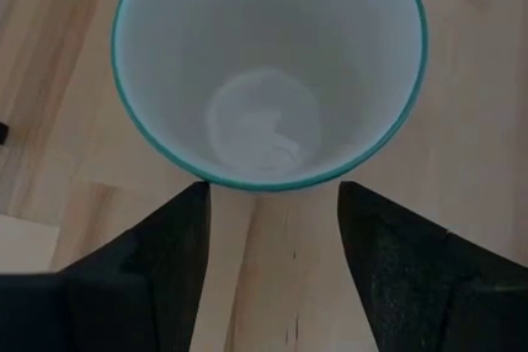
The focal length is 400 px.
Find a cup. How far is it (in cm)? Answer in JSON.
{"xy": [268, 36], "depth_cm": 16.7}
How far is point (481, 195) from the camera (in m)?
0.197
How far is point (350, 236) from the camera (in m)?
0.097
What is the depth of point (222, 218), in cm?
19.9
